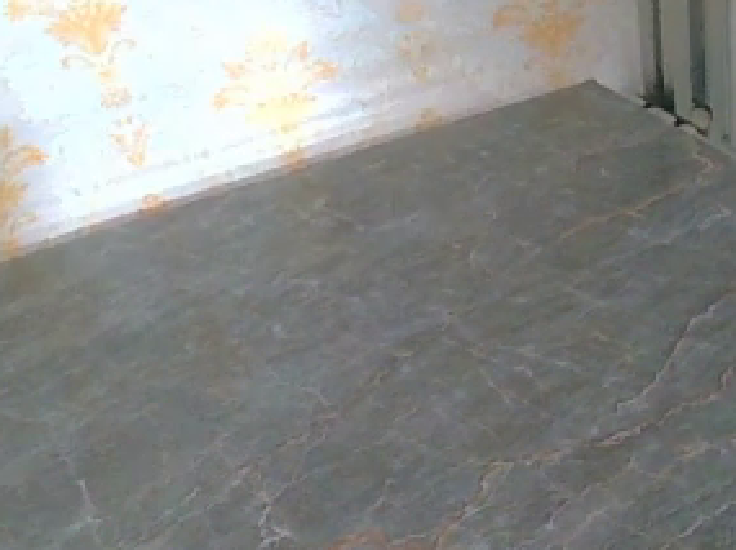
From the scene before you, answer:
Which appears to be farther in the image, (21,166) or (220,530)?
(21,166)

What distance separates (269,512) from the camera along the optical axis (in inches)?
11.00

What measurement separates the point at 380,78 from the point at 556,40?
9.5 centimetres

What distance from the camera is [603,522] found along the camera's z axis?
24.9 centimetres

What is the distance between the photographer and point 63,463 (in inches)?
12.68

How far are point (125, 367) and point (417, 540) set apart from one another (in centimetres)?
15.1

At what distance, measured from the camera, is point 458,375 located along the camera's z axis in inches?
12.59

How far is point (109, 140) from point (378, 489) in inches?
10.50

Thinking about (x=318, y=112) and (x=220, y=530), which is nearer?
(x=220, y=530)

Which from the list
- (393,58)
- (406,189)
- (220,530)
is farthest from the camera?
(393,58)

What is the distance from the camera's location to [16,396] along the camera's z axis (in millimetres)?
364

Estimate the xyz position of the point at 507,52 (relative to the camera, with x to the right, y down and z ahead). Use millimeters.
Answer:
(71, -111, 522)

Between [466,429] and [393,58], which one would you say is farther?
[393,58]

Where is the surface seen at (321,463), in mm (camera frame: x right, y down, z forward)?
(-14, 56, 295)

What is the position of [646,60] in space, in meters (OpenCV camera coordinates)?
(0.147, -0.112, 0.540)

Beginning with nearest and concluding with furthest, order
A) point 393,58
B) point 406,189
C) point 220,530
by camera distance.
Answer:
point 220,530 < point 406,189 < point 393,58

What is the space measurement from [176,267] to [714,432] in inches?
9.48

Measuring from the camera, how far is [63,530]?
11.47 inches

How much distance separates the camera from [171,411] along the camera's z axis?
335mm

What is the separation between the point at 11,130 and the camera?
1.538ft

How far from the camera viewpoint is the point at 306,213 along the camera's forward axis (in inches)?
17.79

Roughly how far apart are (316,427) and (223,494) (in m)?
0.04

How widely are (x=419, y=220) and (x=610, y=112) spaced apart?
0.12 meters
